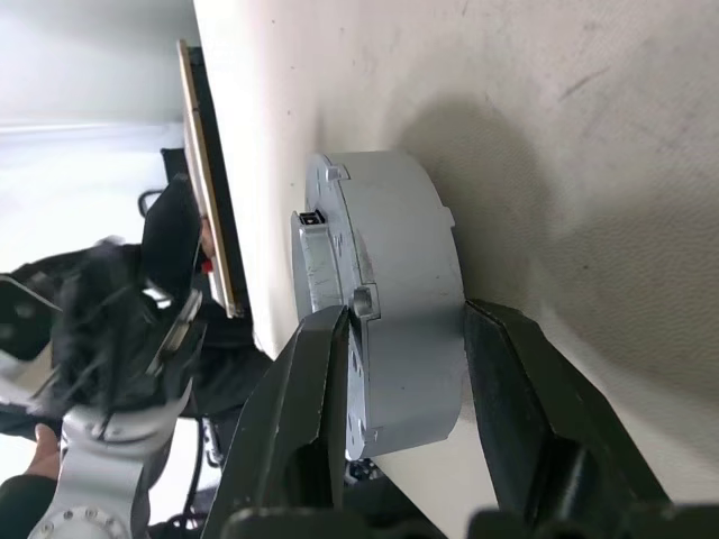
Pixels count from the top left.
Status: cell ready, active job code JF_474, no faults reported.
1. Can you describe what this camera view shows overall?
Two black gripper jaws are on either side of a grey, round, drum-like part at a pale, scuffed work surface. Along the left side, the blurry background shows dark equipment, a pale robot-like arm and part of a person's hand.
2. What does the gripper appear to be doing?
Grasping a round grey part
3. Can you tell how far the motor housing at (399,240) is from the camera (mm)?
The depth is 96 millimetres.
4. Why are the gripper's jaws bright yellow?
They aren't yellow; the gripper's jaws are black.
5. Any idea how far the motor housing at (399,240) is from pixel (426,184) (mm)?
Looks like 17 millimetres.
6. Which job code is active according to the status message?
JF_474
